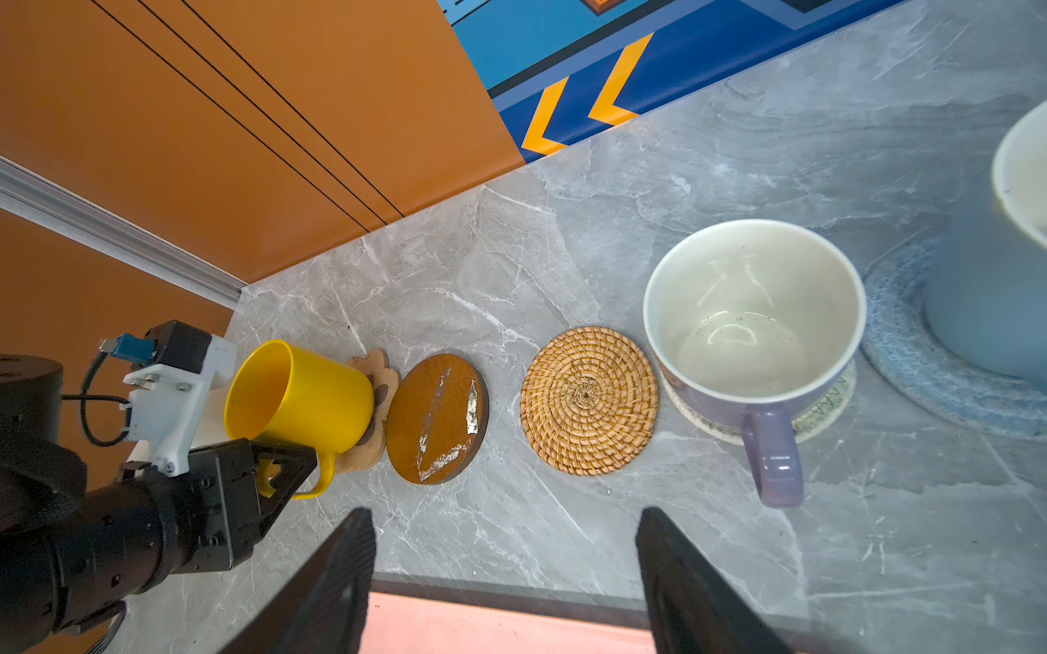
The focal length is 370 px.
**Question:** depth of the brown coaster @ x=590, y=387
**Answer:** 11.0 inches

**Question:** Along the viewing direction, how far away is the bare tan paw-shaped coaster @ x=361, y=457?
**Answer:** 14.2 inches

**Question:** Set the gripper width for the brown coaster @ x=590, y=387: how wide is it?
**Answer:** 4.1 inches

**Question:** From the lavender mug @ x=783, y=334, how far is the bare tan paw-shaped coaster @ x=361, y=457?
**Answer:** 14.2 inches

